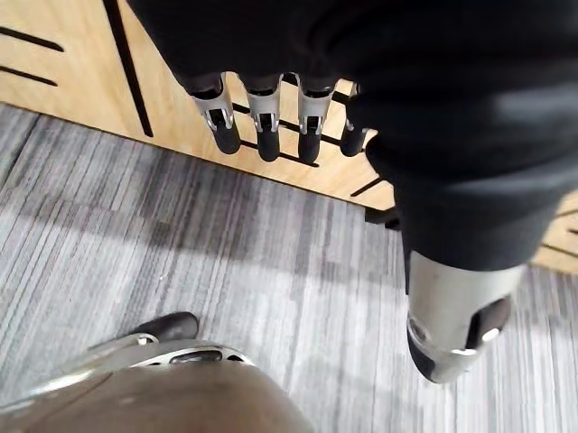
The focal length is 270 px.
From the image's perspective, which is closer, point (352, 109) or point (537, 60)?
point (537, 60)

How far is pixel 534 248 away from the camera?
0.071 meters

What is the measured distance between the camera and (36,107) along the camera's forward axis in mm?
475

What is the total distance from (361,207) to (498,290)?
27.85 inches

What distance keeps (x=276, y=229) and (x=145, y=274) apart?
0.294m

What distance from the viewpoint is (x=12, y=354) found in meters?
0.457

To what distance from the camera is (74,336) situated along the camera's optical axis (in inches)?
19.17

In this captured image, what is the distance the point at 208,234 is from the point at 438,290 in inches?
22.66

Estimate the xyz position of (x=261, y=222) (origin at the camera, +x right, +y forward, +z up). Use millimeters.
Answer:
(-86, 656, 4)

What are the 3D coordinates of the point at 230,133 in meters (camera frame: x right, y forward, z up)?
(-0.041, 0.169, 0.056)

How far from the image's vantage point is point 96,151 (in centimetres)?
57.3

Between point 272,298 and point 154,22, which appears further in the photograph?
point 272,298

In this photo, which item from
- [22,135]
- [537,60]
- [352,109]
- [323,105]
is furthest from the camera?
[22,135]

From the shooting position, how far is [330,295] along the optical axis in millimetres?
685

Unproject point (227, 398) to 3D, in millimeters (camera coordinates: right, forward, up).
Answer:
(-42, 162, -104)

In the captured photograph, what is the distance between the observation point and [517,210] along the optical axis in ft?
0.199

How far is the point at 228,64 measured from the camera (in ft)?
0.289

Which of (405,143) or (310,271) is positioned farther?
(310,271)

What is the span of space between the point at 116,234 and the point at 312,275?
43.6cm

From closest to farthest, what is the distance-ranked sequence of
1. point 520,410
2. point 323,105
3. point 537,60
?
point 537,60, point 323,105, point 520,410

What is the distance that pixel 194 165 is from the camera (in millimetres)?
627

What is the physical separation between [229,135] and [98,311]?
52.0 centimetres

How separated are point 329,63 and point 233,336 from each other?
0.597 meters
